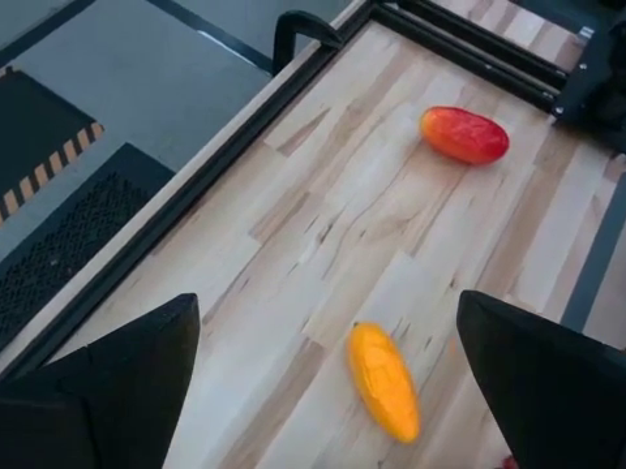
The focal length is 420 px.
Input: What's the additional depth of the spot at (553, 129) compared with the spot at (241, 219) in inches? Leave out the unit.
Output: 4.9
Input: Depth estimate for the spot at (382, 382), please. Report lengths in inches. Leave out the unit.
Output: 15.7
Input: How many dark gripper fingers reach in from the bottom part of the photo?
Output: Two fingers
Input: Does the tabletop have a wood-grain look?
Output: Yes, it does
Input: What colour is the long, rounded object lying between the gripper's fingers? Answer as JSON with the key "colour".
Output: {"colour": "orange"}
